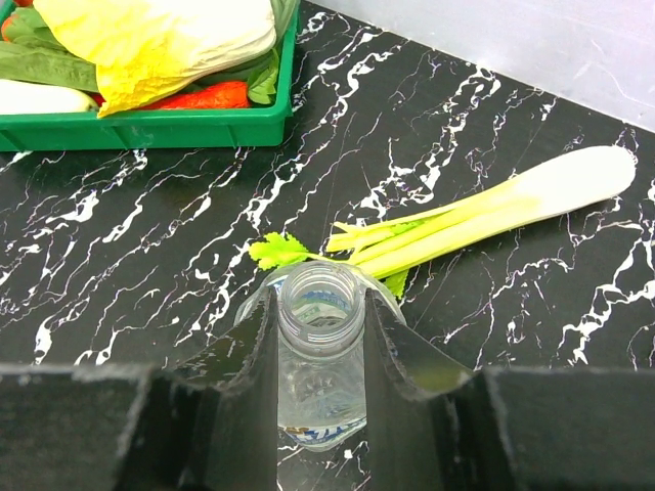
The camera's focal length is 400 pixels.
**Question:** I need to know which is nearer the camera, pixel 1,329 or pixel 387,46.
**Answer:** pixel 1,329

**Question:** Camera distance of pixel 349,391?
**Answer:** ~6.3 inches

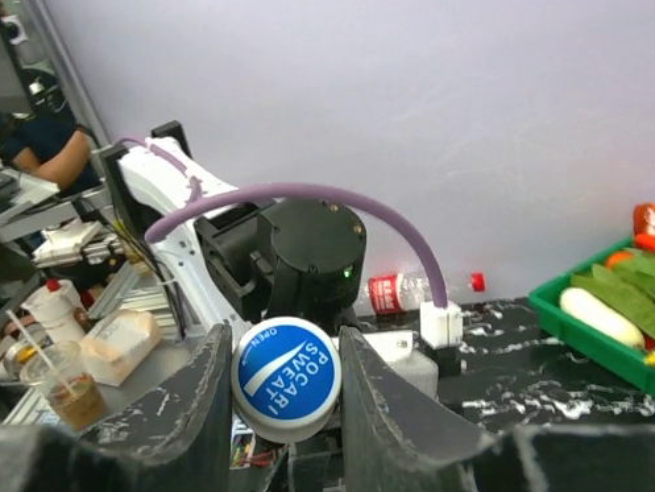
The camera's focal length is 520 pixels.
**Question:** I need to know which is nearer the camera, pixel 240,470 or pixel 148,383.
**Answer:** pixel 240,470

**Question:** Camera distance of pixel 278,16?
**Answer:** ~28.7 inches

